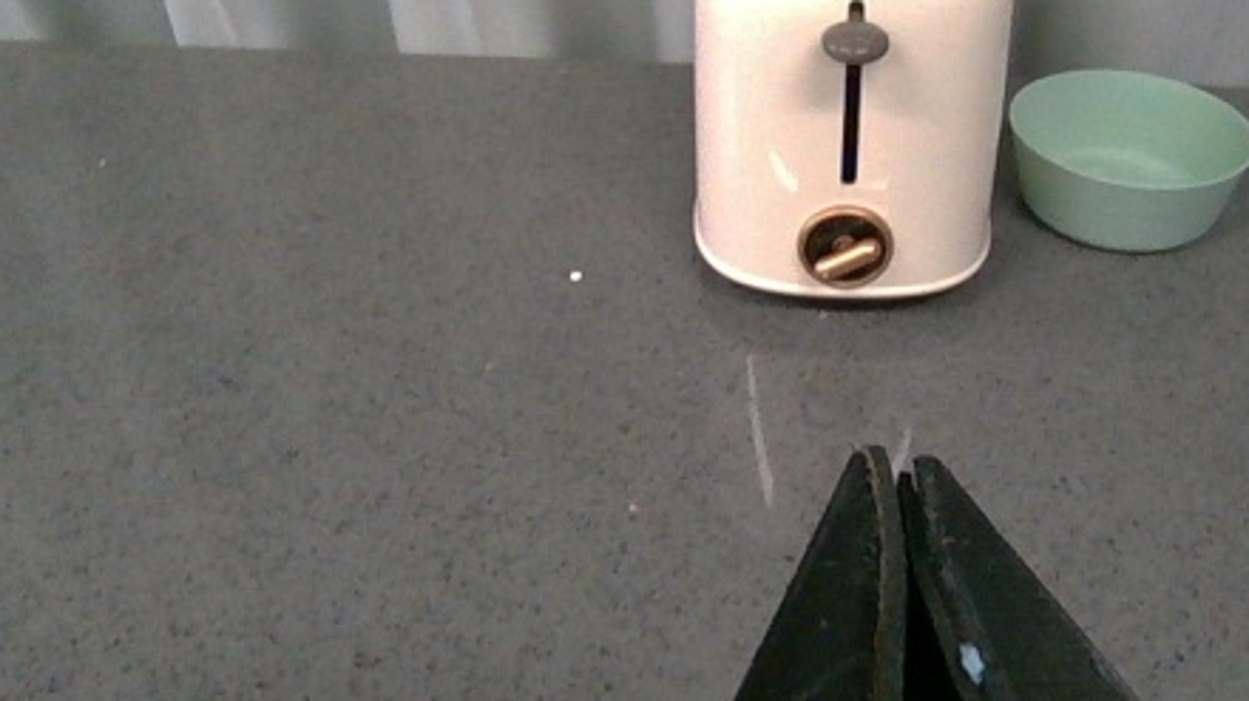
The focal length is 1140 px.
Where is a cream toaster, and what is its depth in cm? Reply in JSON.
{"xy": [853, 26], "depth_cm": 40.9}
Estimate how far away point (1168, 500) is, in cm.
41.5
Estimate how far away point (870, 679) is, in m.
0.070
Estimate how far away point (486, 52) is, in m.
0.733
